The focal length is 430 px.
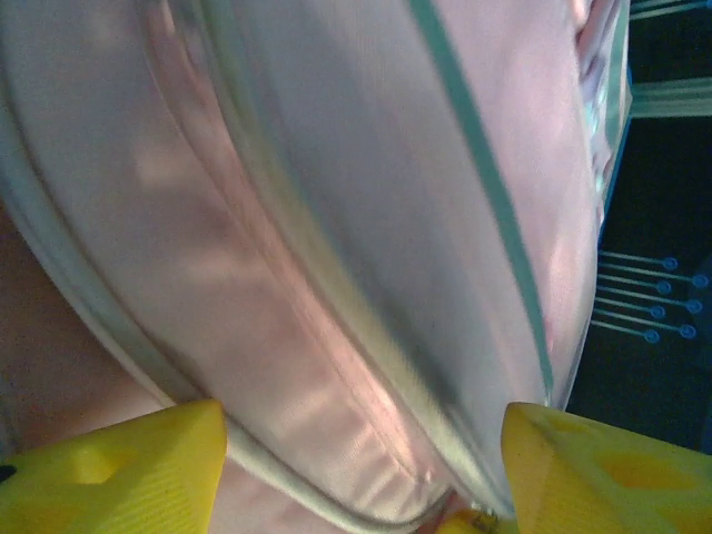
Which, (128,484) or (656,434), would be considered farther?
(656,434)

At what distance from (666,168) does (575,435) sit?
2.435 ft

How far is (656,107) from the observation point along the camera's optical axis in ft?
2.16

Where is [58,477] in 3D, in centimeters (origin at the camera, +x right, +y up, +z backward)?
(-4.4, -3.1, -6.3)

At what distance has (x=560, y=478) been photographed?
6.8 cm

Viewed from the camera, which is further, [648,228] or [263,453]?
[648,228]

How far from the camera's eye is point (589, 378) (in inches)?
25.41

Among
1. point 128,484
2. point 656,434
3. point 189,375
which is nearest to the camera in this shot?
point 128,484

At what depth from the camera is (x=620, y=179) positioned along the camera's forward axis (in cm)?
68.2

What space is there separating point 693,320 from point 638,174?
0.23 metres

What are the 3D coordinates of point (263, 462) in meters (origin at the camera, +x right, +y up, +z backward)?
(-0.024, -0.050, -0.109)

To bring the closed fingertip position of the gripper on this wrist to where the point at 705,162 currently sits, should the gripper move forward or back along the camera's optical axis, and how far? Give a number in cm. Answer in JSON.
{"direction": "forward", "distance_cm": 52.9}

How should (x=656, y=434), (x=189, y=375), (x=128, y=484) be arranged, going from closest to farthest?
(x=128, y=484)
(x=189, y=375)
(x=656, y=434)

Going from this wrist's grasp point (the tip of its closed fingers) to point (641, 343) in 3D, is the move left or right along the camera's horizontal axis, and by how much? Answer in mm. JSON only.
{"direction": "right", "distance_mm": 409}

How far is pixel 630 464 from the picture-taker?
0.07 meters

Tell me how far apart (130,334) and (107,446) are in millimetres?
23

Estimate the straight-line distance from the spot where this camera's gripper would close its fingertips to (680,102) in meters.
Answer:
0.78

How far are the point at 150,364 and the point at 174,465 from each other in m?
0.03

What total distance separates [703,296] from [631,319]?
9.2 cm

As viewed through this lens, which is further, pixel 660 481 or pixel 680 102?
pixel 680 102

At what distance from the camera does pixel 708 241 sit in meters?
0.60

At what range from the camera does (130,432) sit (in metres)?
0.07

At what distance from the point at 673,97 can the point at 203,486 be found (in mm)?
813

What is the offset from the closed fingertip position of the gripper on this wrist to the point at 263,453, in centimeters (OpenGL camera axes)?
(-2.5, -1.3, -1.6)

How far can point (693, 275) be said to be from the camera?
59.9cm

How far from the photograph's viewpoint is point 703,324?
581 millimetres

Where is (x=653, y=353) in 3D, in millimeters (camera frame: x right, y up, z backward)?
(421, -123, -606)
